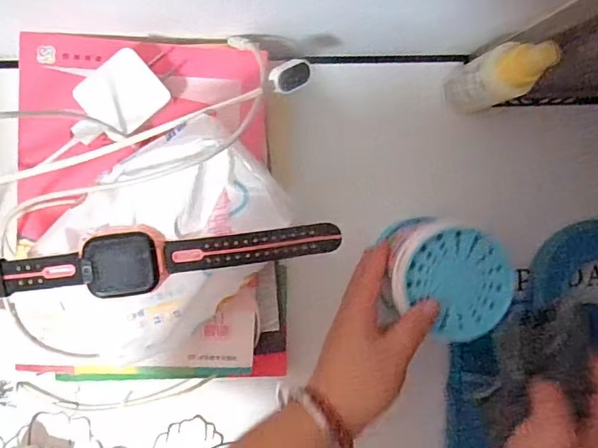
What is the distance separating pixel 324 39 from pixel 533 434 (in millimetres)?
318

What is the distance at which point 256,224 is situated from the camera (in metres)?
0.314

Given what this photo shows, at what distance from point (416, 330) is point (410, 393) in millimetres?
233

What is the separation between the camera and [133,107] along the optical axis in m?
0.336

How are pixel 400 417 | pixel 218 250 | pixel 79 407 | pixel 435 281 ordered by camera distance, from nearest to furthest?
pixel 218 250 → pixel 435 281 → pixel 79 407 → pixel 400 417

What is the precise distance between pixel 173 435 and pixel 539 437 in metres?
0.289

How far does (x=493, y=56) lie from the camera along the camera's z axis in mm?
356

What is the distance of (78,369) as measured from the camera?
1.183ft

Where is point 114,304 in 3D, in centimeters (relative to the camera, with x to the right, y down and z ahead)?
(-11.9, 5.2, 31.9)

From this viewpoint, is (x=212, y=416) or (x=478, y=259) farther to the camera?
(x=212, y=416)

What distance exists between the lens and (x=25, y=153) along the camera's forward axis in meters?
0.347

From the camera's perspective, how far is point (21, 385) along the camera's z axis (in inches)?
16.24

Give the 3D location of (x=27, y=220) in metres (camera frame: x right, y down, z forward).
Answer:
(-0.193, -0.003, 0.355)

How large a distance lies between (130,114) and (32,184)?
0.089m

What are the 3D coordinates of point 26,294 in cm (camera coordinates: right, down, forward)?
(-19.4, 5.0, 35.5)

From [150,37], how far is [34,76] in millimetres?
85

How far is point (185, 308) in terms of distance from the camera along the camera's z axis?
31.8cm

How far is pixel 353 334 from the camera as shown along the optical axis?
34.9cm

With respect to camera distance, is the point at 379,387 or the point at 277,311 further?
the point at 277,311

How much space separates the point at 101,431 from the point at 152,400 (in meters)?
0.049

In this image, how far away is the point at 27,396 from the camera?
1.366 ft

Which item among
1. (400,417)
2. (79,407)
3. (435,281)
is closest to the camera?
(435,281)

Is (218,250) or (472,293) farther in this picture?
(472,293)
